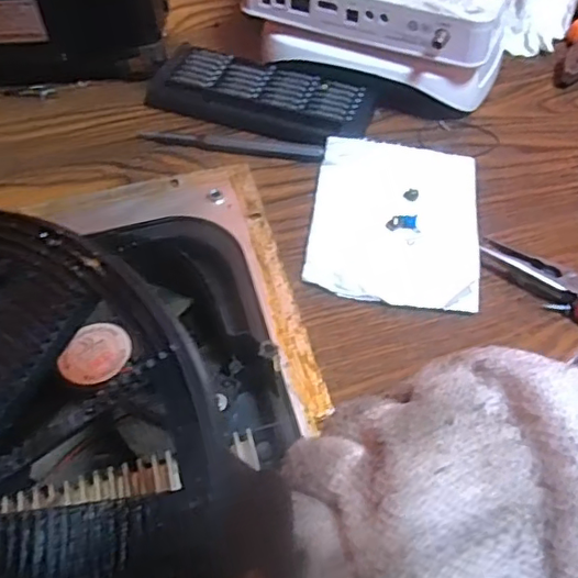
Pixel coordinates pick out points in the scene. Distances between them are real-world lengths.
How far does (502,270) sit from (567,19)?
0.271m

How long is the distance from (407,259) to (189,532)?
0.238 metres

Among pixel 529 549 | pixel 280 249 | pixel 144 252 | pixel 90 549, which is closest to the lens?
pixel 529 549

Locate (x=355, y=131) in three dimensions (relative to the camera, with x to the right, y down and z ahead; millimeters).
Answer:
(46, -109, 432)

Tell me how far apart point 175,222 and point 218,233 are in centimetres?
2.4

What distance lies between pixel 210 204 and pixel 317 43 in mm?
141

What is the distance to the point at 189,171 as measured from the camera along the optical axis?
1.374ft

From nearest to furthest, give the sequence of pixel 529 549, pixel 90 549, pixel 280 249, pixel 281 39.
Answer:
1. pixel 529 549
2. pixel 90 549
3. pixel 280 249
4. pixel 281 39

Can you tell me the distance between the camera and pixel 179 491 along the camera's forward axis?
0.579ft

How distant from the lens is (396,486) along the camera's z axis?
16.2 cm

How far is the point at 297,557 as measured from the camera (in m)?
0.168

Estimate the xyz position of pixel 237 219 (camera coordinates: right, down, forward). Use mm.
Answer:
(-31, -43, 393)

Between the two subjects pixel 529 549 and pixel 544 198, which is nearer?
pixel 529 549

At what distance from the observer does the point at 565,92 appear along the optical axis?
46.7 cm

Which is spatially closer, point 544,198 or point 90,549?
point 90,549

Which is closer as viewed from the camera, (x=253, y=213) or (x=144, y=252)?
(x=144, y=252)

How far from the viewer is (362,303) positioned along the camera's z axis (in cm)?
36.2

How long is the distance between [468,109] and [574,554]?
35.4 centimetres

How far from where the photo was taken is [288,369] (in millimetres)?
336

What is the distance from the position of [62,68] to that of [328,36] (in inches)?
7.35

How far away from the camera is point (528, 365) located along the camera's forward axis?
0.598ft

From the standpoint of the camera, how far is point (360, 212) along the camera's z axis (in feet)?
1.309

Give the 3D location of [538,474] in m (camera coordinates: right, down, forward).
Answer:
(0.067, 0.049, 0.165)
